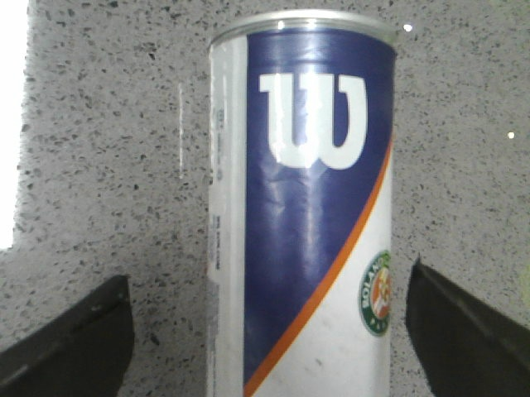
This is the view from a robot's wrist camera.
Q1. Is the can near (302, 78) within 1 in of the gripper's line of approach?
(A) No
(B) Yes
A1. (A) No

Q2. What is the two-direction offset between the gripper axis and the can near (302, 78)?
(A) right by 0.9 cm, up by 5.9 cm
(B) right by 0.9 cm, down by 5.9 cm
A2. (A) right by 0.9 cm, up by 5.9 cm

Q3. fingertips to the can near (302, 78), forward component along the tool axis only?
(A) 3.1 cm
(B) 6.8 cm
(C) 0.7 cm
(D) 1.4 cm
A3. (A) 3.1 cm

